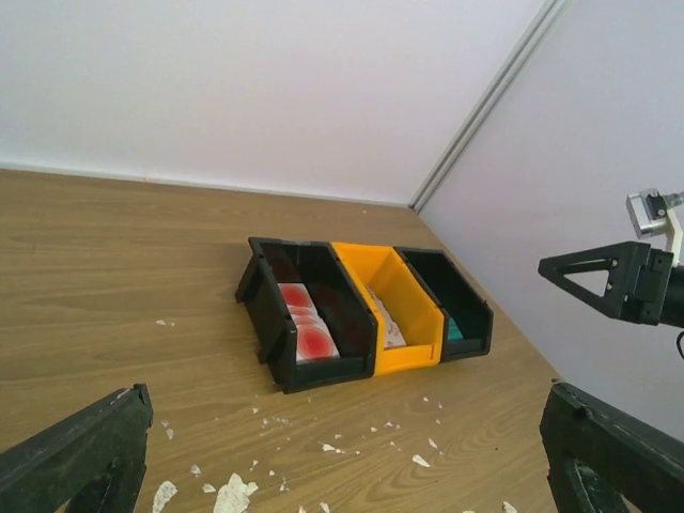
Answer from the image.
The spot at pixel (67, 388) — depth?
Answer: 35.4 cm from the camera.
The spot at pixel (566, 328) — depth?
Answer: 78.4 cm from the camera.
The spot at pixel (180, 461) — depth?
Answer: 35.3 cm from the camera.
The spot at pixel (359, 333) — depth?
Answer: 50.1 cm from the camera.
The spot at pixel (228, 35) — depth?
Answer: 54.3 cm from the camera.
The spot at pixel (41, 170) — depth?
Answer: 53.0 cm from the camera.
